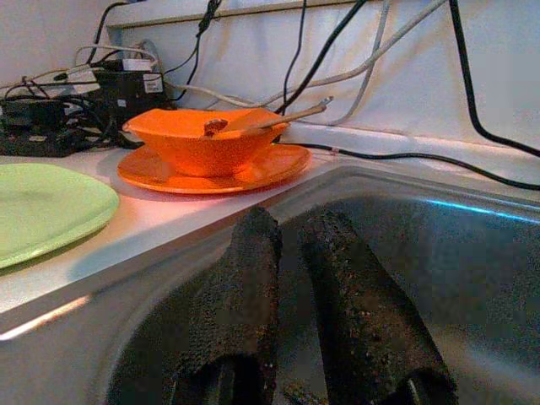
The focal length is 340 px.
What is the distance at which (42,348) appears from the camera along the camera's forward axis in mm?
153

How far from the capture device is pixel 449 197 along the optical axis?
1.115ft

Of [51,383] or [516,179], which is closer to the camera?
[51,383]

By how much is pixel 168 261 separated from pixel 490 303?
1.011 ft

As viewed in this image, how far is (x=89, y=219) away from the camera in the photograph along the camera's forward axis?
0.27 meters

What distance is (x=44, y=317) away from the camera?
170mm

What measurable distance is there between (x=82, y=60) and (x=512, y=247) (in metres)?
0.82

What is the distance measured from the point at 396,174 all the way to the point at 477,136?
0.338 feet

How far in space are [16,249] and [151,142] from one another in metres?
0.15

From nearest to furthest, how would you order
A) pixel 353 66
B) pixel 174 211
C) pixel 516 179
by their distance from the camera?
1. pixel 174 211
2. pixel 516 179
3. pixel 353 66

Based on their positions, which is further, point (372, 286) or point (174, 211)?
point (174, 211)

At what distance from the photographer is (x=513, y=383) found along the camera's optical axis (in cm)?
32.3

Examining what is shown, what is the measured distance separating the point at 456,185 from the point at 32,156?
0.56 m

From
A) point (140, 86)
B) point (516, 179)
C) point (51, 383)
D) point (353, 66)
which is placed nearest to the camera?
point (51, 383)

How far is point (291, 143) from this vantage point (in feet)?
1.75

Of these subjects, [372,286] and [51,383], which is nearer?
[372,286]

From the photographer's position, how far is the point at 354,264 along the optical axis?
72 millimetres

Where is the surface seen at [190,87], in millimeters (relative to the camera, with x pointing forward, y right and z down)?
(629, -147, -206)

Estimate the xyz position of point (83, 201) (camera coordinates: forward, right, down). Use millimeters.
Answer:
(307, -169, 3)

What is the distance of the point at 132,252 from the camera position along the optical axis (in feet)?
0.77

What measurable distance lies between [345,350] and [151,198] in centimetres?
29.9

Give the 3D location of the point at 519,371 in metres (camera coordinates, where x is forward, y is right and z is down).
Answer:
(0.325, 0.241, 0.168)

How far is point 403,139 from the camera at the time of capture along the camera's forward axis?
17.27 inches
